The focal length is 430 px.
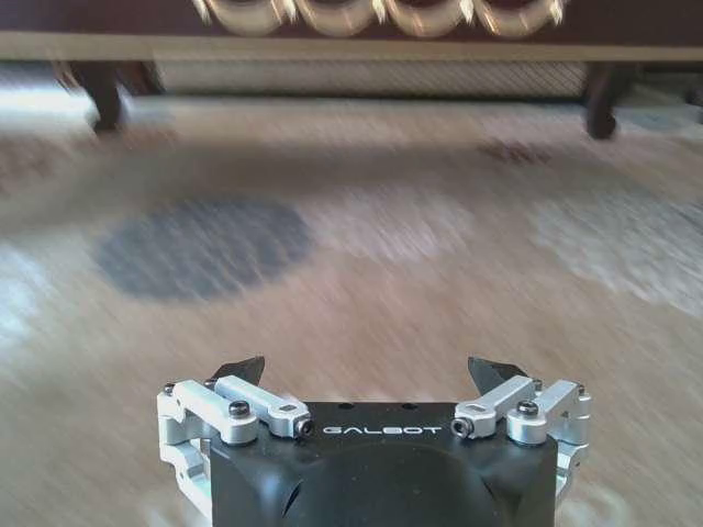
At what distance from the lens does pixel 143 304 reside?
591 millimetres

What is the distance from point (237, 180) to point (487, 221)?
0.553 meters

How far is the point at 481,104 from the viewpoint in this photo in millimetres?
1705

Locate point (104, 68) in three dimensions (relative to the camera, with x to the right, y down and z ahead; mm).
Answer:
(-694, -568, 1223)

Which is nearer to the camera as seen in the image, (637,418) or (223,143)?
(637,418)

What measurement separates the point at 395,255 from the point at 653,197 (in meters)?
0.659

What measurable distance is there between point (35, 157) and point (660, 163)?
5.394 feet

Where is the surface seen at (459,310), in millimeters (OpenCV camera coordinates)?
(157, 61, 594)

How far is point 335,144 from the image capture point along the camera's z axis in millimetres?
1226

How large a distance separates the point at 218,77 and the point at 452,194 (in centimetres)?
113.8

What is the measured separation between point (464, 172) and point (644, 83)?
1.507 m

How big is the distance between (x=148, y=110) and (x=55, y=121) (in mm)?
292

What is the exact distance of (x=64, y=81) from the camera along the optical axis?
1785mm

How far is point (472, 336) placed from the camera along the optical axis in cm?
54.8

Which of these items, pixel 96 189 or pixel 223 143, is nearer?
pixel 96 189

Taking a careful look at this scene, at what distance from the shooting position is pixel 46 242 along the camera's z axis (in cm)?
73.0

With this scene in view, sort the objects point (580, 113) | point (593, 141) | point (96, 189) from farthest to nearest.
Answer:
1. point (580, 113)
2. point (593, 141)
3. point (96, 189)

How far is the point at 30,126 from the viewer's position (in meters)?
1.310

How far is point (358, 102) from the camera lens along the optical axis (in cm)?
168.8

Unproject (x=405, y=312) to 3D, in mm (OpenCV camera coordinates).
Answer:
(81, 63, 587)

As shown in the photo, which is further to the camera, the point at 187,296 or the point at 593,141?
the point at 593,141

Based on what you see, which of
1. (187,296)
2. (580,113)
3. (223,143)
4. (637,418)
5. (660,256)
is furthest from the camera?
(580,113)

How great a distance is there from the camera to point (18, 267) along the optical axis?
0.662m
